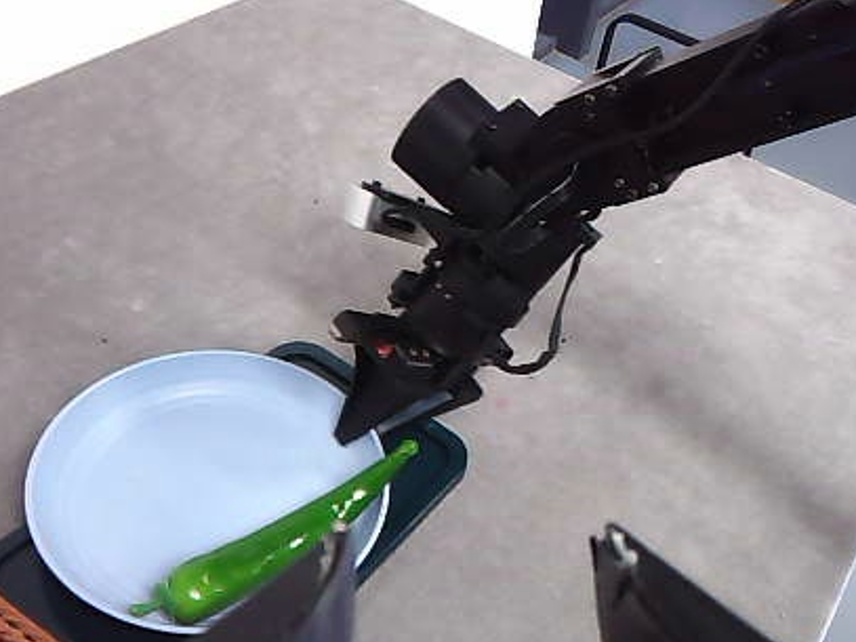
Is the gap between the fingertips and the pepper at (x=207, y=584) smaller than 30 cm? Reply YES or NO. NO.
